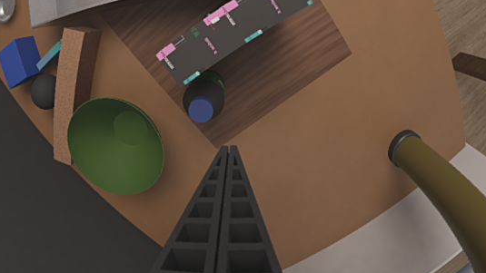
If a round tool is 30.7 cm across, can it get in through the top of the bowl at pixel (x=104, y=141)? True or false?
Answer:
false
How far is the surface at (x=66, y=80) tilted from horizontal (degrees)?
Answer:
0 deg
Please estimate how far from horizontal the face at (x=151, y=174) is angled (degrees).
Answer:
66 deg
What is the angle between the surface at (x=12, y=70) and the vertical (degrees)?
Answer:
90 deg
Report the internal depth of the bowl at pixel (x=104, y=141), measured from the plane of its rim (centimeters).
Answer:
8.9 cm
